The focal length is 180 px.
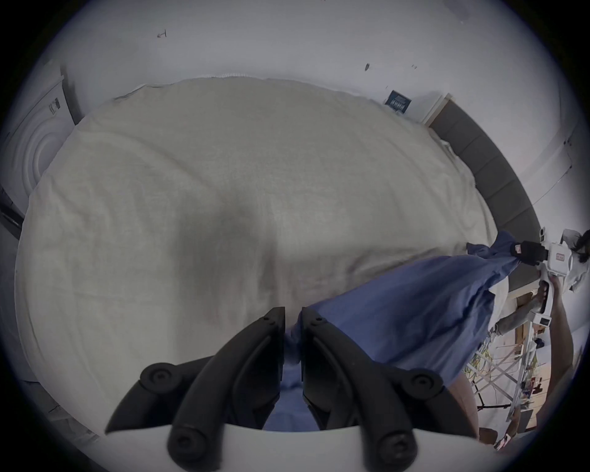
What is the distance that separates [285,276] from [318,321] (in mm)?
131

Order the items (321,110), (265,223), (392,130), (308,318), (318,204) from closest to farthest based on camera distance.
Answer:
(308,318) → (265,223) → (318,204) → (321,110) → (392,130)

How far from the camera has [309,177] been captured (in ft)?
0.980

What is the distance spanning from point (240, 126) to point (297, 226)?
0.265m

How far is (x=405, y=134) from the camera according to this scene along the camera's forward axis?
0.557 meters

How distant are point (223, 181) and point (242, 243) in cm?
10.9

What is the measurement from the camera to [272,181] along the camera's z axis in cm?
27.4

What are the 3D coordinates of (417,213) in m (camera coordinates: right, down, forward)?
(0.290, -0.055, 0.349)

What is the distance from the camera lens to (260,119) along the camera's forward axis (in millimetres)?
350

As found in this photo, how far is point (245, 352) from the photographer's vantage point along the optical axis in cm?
6.2

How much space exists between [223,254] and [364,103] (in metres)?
0.861

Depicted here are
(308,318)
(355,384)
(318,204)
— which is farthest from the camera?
(318,204)

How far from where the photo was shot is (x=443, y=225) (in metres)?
0.368

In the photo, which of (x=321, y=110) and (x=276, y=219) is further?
(x=321, y=110)

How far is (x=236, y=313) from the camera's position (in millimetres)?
186

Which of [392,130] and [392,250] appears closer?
[392,250]

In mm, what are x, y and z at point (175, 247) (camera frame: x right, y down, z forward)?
(-156, 15, 196)

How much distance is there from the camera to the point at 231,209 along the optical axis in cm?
23.7

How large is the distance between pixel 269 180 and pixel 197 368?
26.6cm

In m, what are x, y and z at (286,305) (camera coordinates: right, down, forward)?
(-0.010, 0.086, 0.205)

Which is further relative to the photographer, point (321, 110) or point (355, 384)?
point (321, 110)

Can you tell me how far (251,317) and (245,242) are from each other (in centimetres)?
9.5

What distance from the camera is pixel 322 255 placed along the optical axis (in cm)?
24.5
